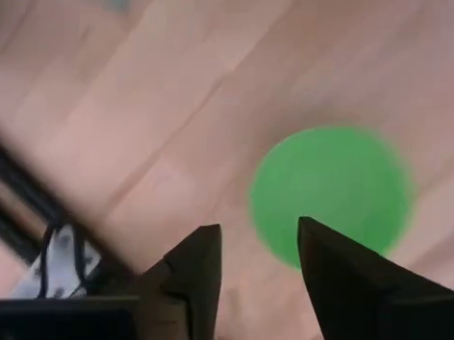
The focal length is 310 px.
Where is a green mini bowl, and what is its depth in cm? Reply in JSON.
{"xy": [331, 176], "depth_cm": 27.9}
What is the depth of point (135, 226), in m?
0.321
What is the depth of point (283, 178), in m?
0.287
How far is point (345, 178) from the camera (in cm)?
27.7
